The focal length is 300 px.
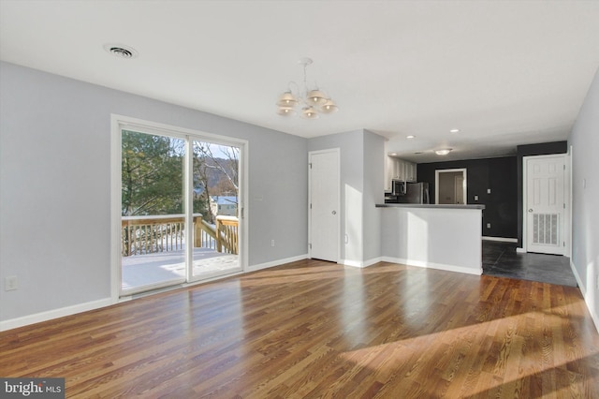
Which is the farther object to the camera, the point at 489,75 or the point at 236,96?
the point at 236,96

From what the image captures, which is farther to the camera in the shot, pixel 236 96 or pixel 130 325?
pixel 236 96

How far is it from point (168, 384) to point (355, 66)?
2819 millimetres

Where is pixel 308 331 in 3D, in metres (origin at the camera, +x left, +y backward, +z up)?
(-0.08, -2.64, -1.16)

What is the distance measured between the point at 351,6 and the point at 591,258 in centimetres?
348

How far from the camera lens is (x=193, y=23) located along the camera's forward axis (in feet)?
6.77

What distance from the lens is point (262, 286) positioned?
398cm

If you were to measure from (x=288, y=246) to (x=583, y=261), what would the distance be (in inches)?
160

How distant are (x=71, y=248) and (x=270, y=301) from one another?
2.11 m

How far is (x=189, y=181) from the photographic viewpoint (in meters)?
4.03

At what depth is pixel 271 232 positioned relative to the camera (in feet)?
16.8

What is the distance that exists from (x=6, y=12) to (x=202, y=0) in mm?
1307

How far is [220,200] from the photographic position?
177 inches

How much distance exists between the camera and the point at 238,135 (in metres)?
4.60

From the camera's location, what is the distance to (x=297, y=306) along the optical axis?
323 centimetres

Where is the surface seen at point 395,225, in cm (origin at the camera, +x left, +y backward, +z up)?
(-173, -542, -46)

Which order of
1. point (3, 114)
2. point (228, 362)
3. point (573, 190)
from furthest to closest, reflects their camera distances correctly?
point (573, 190) > point (3, 114) > point (228, 362)

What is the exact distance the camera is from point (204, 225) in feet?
14.0

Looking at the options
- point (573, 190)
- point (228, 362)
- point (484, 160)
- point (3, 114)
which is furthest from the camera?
point (484, 160)

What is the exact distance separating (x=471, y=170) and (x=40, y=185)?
9384 mm

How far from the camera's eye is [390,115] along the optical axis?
167 inches

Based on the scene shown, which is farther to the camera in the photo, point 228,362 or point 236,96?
point 236,96

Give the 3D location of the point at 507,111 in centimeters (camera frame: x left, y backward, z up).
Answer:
(-279, -403, 117)
